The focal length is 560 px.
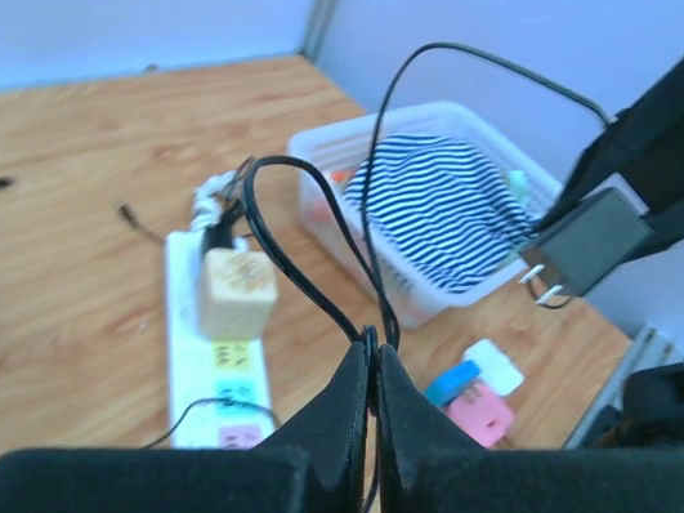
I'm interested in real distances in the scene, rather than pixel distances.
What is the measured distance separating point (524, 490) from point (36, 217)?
1.990 feet

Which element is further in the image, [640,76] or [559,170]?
[559,170]

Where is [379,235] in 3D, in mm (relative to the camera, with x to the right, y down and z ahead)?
(37, -20, 546)

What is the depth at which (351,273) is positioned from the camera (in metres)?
0.646

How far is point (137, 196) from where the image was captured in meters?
0.617

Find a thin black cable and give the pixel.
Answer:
(294, 275)

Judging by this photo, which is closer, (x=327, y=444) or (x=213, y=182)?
(x=327, y=444)

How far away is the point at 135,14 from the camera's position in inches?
29.41

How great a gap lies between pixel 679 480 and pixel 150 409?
476 millimetres

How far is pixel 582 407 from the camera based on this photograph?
2.050 ft

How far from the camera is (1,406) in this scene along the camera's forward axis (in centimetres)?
42.3

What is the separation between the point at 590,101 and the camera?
71.2 centimetres

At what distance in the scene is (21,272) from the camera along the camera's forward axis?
1.662 ft

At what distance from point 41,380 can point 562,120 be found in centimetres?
70.3

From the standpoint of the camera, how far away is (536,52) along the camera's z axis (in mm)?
770

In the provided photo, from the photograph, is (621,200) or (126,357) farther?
(126,357)

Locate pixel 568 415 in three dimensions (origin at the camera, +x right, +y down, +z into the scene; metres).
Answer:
(0.258, 0.180, 0.609)

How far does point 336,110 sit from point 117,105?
327mm
